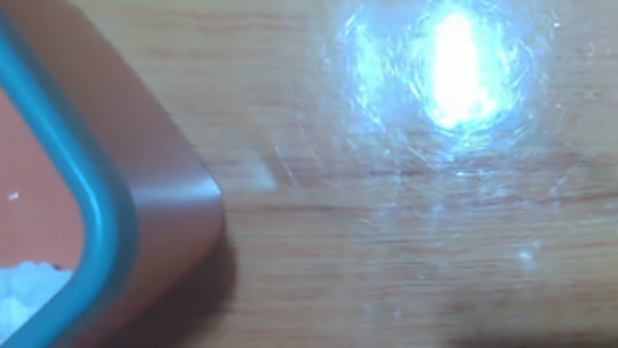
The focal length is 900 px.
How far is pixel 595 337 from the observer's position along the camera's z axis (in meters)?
0.372

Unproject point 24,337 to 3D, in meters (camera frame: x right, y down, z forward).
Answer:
(-0.075, 0.044, 0.255)

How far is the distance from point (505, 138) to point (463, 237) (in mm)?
47

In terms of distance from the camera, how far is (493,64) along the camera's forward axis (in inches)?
14.97

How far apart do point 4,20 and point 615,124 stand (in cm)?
23.9

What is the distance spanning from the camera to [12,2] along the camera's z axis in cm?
30.8

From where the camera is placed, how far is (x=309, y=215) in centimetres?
39.3

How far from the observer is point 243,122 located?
1.305 feet

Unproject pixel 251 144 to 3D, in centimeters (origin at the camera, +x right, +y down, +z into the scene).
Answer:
(-2.5, -1.3, 39.7)

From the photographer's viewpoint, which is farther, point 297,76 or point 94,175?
point 297,76

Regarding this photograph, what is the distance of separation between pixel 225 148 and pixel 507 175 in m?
0.123

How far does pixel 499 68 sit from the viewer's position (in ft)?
1.246

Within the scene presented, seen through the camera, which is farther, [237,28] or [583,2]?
[237,28]

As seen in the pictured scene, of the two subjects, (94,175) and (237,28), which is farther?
(237,28)

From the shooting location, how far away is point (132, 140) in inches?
12.59

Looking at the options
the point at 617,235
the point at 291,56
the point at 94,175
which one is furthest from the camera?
the point at 291,56

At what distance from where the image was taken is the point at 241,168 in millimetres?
398

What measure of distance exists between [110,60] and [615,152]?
214 mm

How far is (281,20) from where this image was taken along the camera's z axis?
0.396 metres

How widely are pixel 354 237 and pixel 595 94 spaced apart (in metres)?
0.121

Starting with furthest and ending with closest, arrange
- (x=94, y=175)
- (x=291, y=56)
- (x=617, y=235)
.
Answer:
(x=291, y=56) → (x=617, y=235) → (x=94, y=175)

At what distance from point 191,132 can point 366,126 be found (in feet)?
0.250

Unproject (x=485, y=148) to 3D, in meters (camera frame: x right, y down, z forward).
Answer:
(0.076, -0.011, 0.380)
